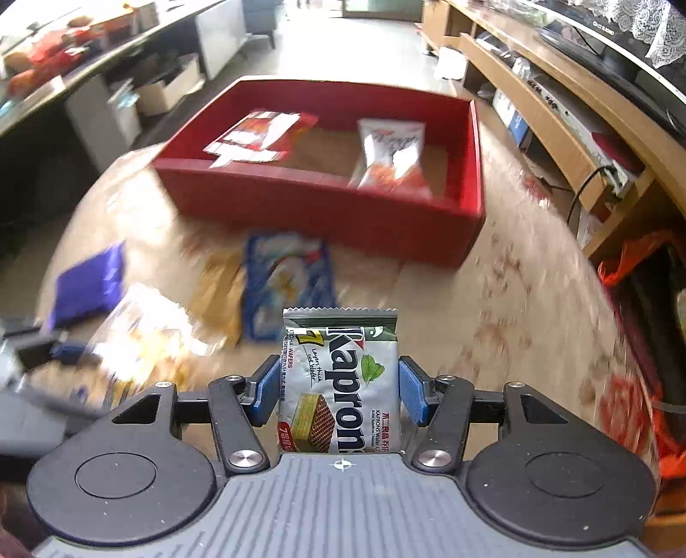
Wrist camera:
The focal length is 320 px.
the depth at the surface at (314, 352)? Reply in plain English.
The surface at (314, 352) is at a depth of 12.9 centimeters.

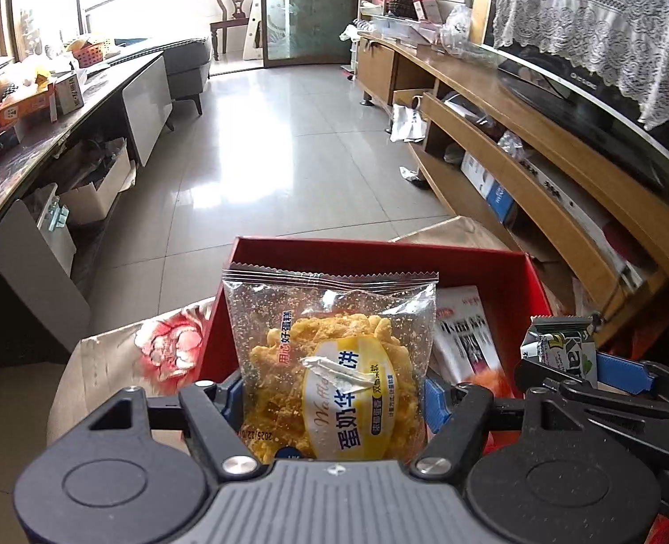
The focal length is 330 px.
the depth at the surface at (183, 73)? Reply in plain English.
The surface at (183, 73) is at a depth of 116.9 centimeters.

